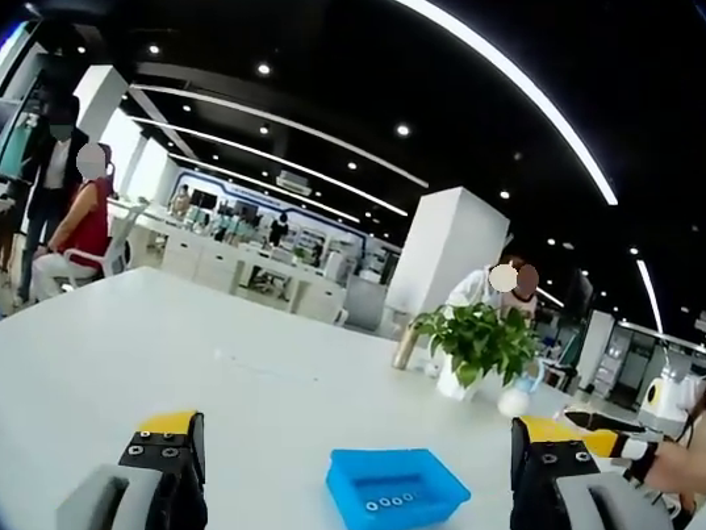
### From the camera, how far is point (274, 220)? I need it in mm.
5420mm

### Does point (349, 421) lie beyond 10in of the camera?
Yes

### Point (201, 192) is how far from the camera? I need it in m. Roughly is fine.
4.58m

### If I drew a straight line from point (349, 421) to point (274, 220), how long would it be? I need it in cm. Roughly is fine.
533cm

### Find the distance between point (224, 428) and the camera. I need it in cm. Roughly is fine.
32cm

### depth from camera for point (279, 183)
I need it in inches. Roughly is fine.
209in

